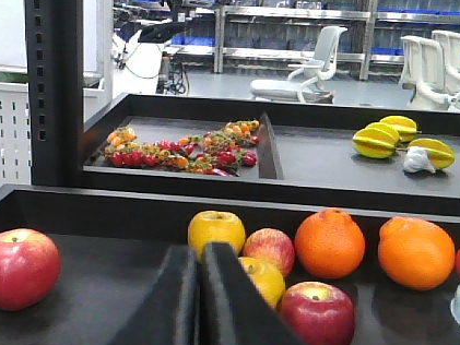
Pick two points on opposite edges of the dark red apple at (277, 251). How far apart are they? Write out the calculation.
Physical size ≈ 6.7 cm
Endpoints: (249, 236), (294, 260)
Size in pixels = √((294 - 249)² + (260 - 236)²) = 51 px
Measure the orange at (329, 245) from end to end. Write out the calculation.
Physical size ≈ 8.9 cm
Endpoints: (314, 213), (344, 275)
Size in pixels = √((344 - 314)² + (275 - 213)²) = 69 px
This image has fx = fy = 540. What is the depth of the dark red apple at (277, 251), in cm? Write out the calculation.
Distance = focal length × physical size / size in pixels = 540 × 6.7 / 51 = 70.9 cm
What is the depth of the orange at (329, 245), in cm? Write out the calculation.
Distance = focal length × physical size / size in pixels = 540 × 8.9 / 69 = 69.7 cm
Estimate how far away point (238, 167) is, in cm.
117.4
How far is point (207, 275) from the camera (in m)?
0.099
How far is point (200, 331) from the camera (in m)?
0.104
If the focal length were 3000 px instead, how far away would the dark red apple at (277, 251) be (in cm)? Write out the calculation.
Distance = focal length × physical size / size in pixels = 3000 × 6.7 / 51 = 394.1 cm
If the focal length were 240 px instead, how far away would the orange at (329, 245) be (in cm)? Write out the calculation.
Distance = focal length × physical size / size in pixels = 240 × 8.9 / 69 = 31.0 cm
